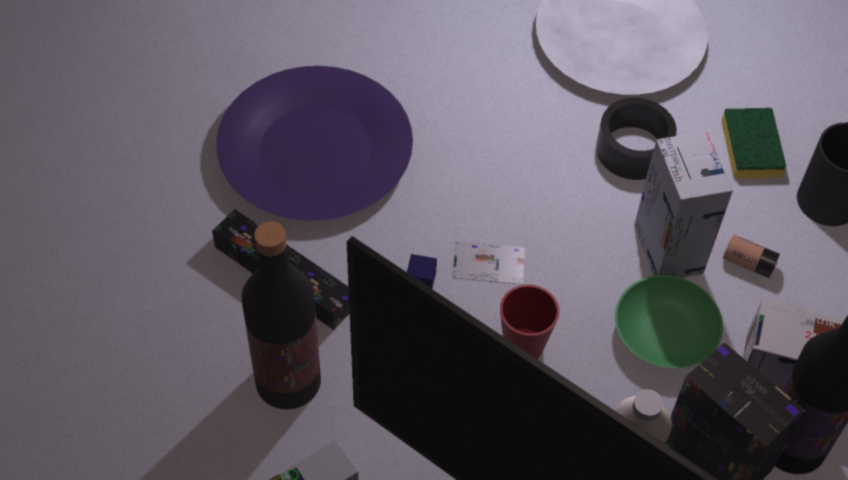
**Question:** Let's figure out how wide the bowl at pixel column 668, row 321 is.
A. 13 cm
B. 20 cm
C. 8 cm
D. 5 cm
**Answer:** A.

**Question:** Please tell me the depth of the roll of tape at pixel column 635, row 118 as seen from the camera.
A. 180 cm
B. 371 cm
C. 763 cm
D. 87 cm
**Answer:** A.

